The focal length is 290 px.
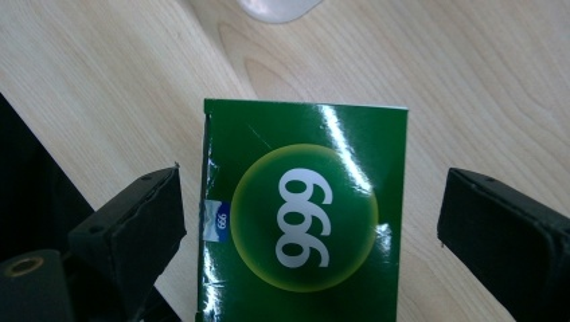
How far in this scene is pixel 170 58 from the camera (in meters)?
0.181

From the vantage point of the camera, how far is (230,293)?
10.4 cm

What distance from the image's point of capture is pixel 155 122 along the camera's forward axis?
181 millimetres

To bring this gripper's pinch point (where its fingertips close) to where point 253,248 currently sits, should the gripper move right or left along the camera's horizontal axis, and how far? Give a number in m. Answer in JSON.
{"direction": "left", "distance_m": 0.020}

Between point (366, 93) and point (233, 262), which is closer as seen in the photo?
point (233, 262)

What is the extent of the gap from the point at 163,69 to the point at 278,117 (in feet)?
0.375

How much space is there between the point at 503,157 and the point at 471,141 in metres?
0.023

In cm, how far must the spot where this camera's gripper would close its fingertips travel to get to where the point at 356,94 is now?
9.2

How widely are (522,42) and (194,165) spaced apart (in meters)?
0.220

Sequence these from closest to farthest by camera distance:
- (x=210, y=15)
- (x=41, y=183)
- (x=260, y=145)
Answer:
(x=260, y=145) → (x=210, y=15) → (x=41, y=183)

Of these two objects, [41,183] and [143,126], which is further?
[41,183]

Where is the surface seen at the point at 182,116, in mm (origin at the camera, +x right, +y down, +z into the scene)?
(-64, -28, 181)

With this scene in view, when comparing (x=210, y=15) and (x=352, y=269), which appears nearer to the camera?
(x=352, y=269)

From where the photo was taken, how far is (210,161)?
0.104 metres

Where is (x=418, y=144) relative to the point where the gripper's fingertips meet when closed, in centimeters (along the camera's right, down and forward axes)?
(7.5, -1.7, 7.0)

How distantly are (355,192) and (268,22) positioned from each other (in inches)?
5.11

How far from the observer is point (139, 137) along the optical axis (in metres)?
0.181

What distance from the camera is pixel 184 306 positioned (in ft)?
0.594

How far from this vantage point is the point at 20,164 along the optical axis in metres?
0.219

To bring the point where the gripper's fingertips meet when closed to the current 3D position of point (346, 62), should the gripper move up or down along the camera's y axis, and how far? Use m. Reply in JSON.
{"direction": "up", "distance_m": 0.068}

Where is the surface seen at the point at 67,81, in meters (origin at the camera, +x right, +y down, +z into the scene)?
(-0.135, -0.050, 0.181)

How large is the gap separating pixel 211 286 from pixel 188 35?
0.149 meters

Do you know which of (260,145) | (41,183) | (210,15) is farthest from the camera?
(41,183)

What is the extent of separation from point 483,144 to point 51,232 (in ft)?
1.090

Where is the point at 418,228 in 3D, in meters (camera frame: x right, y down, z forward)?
(0.084, 0.043, 0.183)

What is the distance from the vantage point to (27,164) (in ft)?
0.727

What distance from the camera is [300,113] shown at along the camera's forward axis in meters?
0.104
